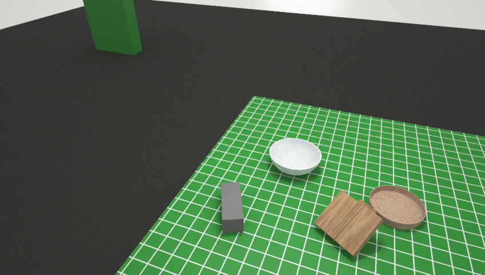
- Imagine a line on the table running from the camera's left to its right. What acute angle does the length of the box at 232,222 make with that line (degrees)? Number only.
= 86
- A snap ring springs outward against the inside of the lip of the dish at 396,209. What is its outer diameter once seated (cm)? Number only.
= 12
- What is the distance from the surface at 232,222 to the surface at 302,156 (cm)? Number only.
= 33
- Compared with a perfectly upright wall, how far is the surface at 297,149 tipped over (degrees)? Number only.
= 38
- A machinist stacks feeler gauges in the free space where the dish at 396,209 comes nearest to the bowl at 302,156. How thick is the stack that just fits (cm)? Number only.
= 14
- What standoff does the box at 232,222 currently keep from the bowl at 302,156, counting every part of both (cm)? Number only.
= 12
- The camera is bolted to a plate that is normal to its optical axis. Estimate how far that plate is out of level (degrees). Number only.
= 55
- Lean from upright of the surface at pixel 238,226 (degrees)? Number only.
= 0
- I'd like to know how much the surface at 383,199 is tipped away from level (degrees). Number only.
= 0
